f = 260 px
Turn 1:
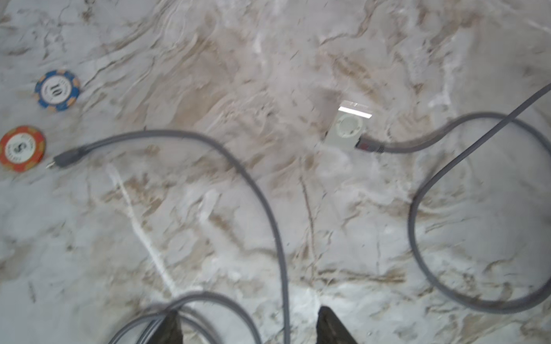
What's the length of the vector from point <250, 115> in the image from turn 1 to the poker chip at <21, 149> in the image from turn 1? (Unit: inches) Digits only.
8.4

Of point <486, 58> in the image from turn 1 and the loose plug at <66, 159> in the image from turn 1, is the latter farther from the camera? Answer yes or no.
No.

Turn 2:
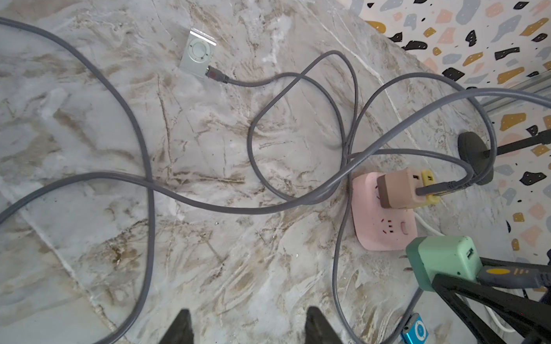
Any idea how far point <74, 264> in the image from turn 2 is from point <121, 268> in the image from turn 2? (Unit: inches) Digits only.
1.3

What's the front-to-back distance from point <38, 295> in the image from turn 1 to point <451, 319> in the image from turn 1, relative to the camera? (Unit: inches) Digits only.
2.0

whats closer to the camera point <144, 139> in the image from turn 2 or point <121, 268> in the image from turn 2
point <121, 268> in the image from turn 2

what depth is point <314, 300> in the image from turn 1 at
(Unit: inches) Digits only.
9.1

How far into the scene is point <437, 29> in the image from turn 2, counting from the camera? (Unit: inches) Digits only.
23.5

